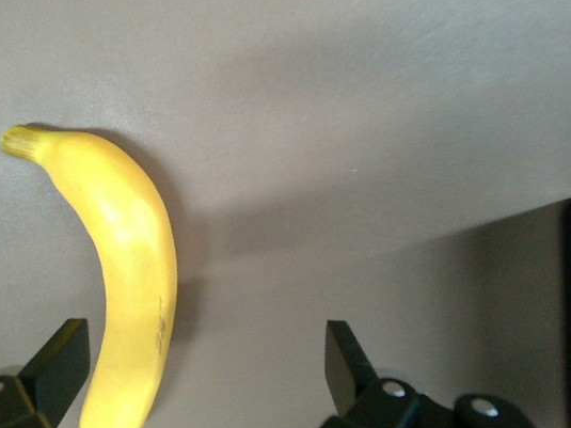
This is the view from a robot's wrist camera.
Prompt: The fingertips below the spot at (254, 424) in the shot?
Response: no

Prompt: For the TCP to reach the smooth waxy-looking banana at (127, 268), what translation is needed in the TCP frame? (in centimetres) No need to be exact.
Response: left: 4, up: 2, forward: 4

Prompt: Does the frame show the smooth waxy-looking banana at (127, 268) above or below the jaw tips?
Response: above

